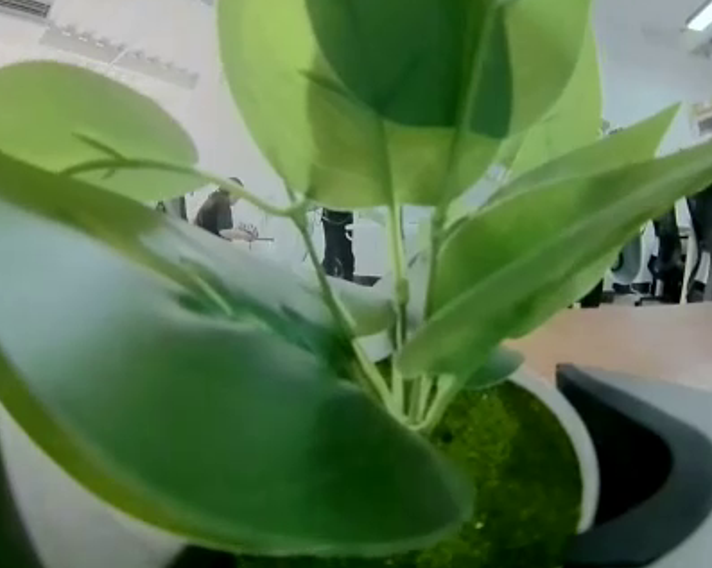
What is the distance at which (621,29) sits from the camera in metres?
1.155

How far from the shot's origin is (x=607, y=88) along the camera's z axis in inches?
54.30

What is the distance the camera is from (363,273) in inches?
119.35

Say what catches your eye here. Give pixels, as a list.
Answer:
- potted flower (431, 547)

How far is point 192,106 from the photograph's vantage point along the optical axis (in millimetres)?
3384

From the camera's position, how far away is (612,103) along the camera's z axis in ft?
4.624

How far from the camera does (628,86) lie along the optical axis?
1337 millimetres

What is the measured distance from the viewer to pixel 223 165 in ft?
10.952
